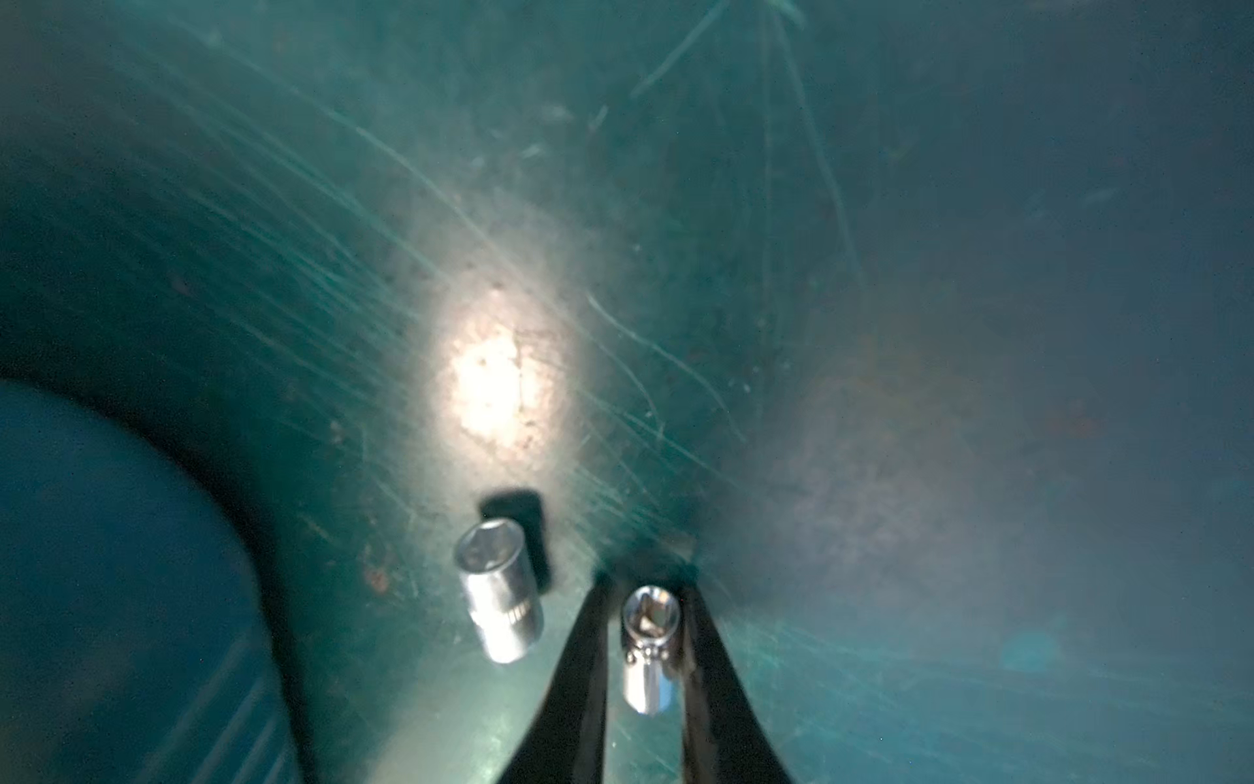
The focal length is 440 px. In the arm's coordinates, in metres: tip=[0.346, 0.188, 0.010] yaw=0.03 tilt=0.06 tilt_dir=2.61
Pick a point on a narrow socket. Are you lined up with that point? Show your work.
Narrow socket: pixel (648, 645)
Going straight down, the gripper lands at: (626, 631)
Offset right in the picture ≈ 0.005 m
Offset up in the picture ≈ 0.008 m (as if seen from straight overhead; perspective puts the point's pixel below the landing spot)
Picture right, in the arm's axes = (cos(yaw), sin(yaw)) = (cos(0.03), sin(0.03)) = (1.000, 0.030)
Picture up, in the arm's axes = (-sin(yaw), cos(yaw)) = (-0.030, 1.000)
Move = offset right × picture right + offset up × picture up = 0.005 × (1.000, 0.030) + 0.008 × (-0.030, 1.000) = (0.005, 0.008) m
Target = tip + move = (0.346, 0.188) + (0.005, 0.008) = (0.351, 0.196) m
Length of the move = √(0.005² + 0.008²) = 0.009 m
Lined up (within 0.02 m)? 0.009 < 0.02, so yes
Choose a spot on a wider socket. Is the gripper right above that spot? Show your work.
Wider socket: pixel (498, 596)
Going straight down, the gripper lands at: (626, 631)
Offset right in the picture ≈ -0.021 m
Offset up in the picture ≈ 0.022 m
Picture right, in the arm's axes = (cos(yaw), sin(yaw)) = (cos(0.03), sin(0.03)) = (1.000, 0.030)
Picture up, in the arm's axes = (-sin(yaw), cos(yaw)) = (-0.030, 1.000)
Move = offset right × picture right + offset up × picture up = -0.021 × (1.000, 0.030) + 0.022 × (-0.030, 1.000) = (-0.022, 0.021) m
Target = tip + move = (0.346, 0.188) + (-0.022, 0.021) = (0.324, 0.209) m
Length of the move = √((-0.022)² + 0.021²) = 0.030 m
Lined up (within 0.02 m)? 0.030 ≥ 0.02, so no
